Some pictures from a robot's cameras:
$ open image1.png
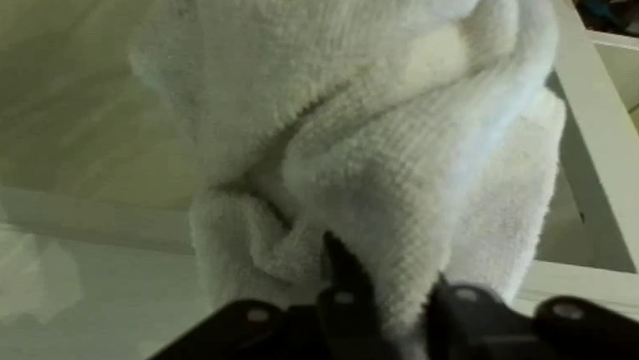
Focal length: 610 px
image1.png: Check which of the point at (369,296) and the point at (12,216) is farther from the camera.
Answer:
The point at (12,216)
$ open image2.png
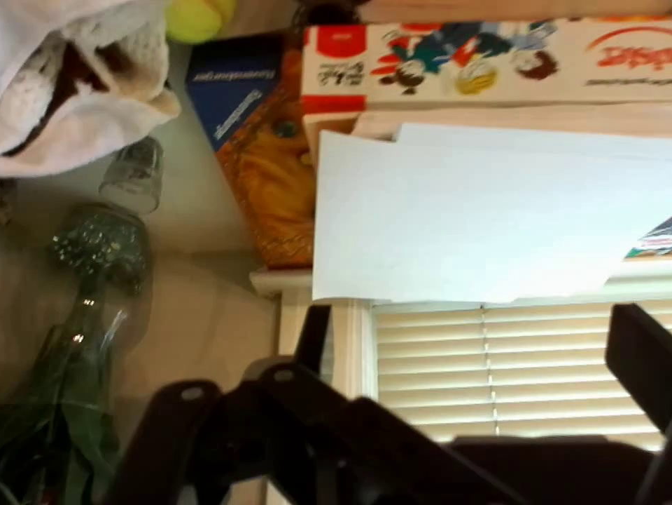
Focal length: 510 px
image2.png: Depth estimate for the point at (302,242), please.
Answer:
573 millimetres
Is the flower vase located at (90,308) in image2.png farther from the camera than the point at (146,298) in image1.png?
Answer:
Yes
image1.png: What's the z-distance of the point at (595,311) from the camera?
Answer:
126 millimetres
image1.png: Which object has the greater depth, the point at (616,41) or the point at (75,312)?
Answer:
The point at (616,41)
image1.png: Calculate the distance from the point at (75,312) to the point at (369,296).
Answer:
163 millimetres
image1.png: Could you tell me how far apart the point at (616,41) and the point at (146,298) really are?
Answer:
494 millimetres
